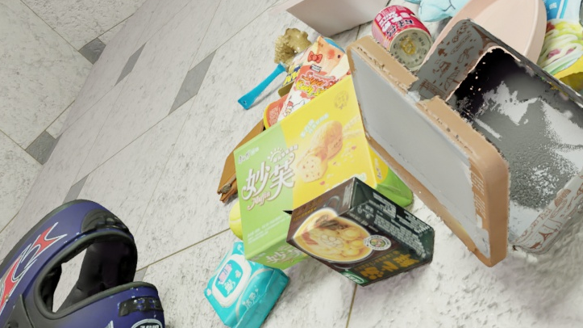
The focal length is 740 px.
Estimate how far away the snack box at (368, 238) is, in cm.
77.1
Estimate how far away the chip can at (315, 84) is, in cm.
108.1
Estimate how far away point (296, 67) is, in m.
1.161
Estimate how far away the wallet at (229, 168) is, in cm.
123.4
